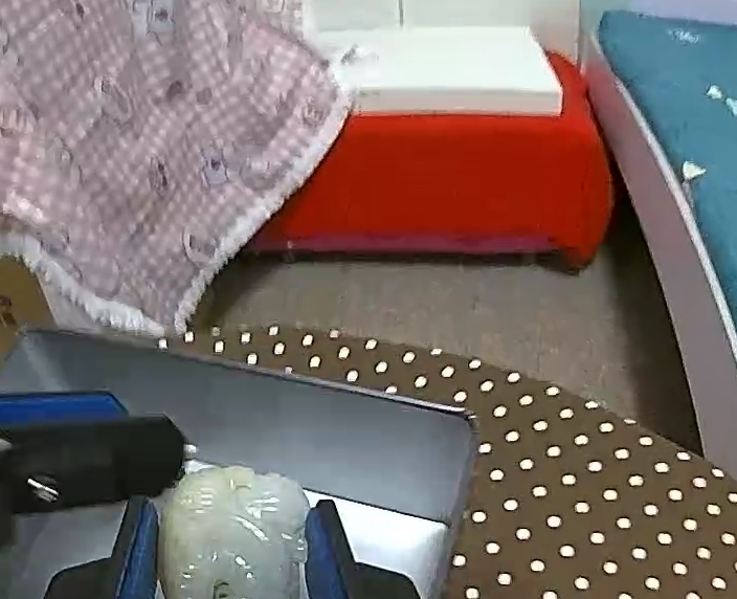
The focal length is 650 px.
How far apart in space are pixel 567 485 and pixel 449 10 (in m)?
1.233

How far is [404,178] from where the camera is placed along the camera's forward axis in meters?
1.130

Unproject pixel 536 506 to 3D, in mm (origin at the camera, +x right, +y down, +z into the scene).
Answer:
(59, 68, 207)

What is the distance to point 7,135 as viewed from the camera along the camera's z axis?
1.961 feet

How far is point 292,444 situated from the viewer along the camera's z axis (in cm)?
18.9

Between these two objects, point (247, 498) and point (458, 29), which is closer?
point (247, 498)

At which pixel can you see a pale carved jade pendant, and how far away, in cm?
[229,575], 10.8 cm

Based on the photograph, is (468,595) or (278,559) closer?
(278,559)

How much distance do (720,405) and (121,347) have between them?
0.695 meters

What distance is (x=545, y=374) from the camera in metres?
1.123

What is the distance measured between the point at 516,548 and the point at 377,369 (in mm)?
88

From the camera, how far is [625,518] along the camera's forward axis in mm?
202

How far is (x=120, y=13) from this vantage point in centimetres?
80.6

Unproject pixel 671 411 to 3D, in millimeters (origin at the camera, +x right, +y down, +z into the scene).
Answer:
(545, 180, 1046)

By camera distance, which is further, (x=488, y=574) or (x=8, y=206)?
(x=8, y=206)

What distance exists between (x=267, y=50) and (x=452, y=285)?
56.4 centimetres

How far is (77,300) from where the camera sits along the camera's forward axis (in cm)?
73.3

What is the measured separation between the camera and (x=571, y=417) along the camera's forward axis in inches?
9.10
